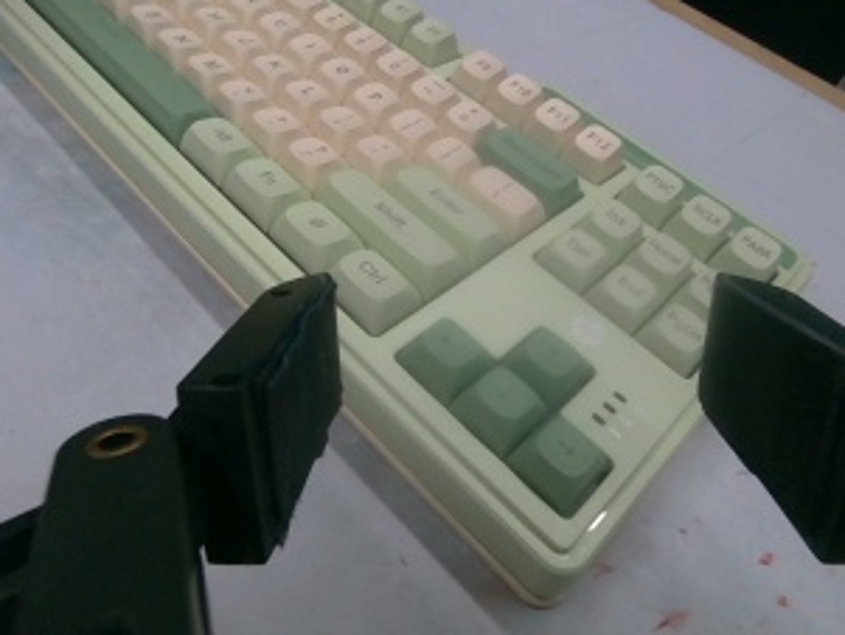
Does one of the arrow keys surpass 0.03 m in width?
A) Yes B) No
B) No
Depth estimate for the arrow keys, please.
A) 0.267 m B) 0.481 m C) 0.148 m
C) 0.148 m
